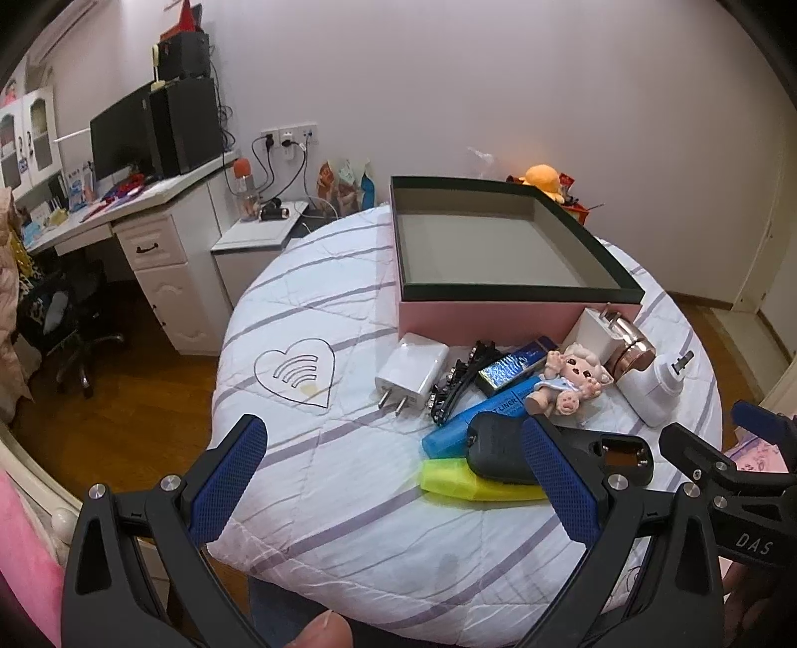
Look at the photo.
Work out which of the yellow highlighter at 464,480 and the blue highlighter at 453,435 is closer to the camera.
the yellow highlighter

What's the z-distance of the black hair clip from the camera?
about 20.0 cm

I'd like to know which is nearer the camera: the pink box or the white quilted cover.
the white quilted cover

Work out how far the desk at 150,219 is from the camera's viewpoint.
about 71.0 cm

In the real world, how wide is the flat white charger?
about 3.8 cm

